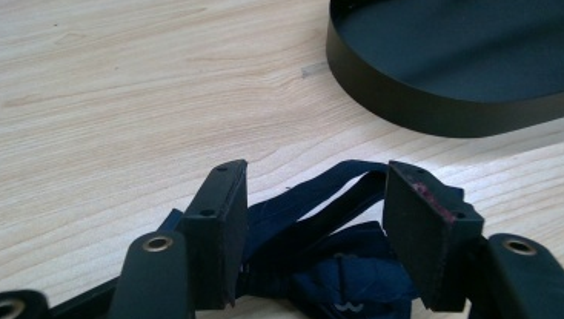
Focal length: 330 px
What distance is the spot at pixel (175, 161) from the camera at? 7.3 inches or so.
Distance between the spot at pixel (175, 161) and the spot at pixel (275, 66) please Estimated: 3.7 inches.
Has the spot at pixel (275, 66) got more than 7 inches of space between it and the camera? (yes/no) Yes
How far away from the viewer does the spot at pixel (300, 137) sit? Looks like 7.6 inches.
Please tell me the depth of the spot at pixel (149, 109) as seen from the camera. 8.2 inches.
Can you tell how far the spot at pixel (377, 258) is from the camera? Estimated at 5.3 inches.
